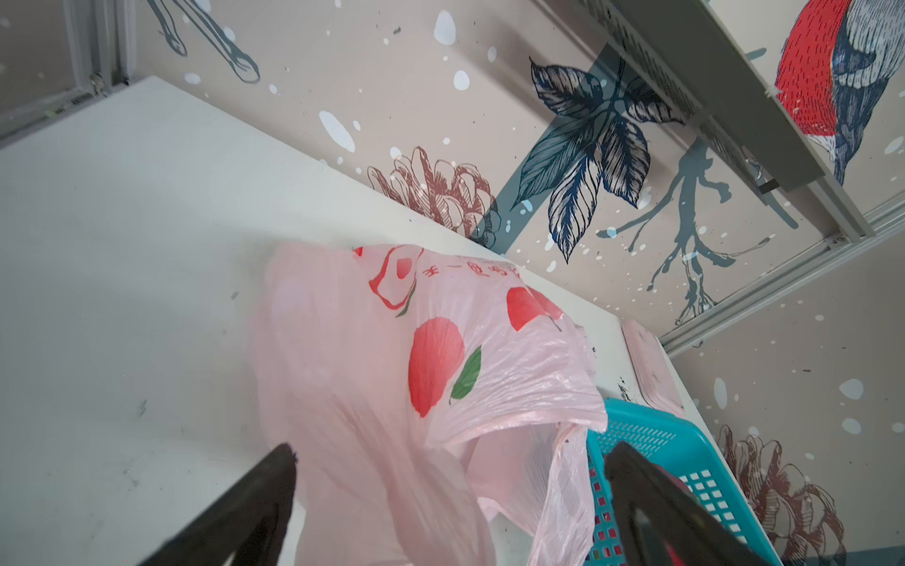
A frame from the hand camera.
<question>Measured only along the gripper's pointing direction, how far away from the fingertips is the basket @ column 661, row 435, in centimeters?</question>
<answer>21.5 cm</answer>
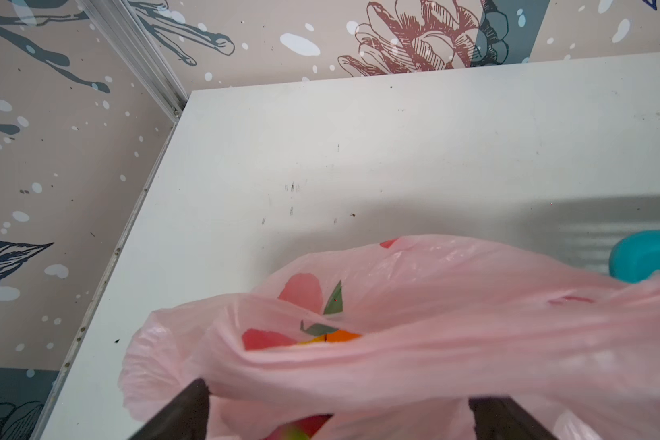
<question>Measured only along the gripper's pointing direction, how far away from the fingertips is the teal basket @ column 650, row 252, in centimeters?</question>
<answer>9.7 cm</answer>
